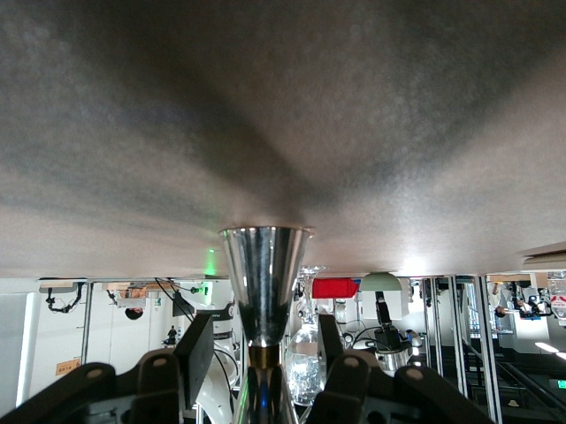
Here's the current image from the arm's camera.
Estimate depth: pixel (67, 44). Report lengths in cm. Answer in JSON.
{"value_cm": 3.4}
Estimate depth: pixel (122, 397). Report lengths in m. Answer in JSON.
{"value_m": 0.105}
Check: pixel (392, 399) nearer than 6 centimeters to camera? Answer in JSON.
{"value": false}
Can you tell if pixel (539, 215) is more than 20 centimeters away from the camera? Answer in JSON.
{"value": false}
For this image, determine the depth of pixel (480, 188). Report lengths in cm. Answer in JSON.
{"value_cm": 8.6}
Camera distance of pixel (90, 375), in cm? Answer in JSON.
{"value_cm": 10.5}
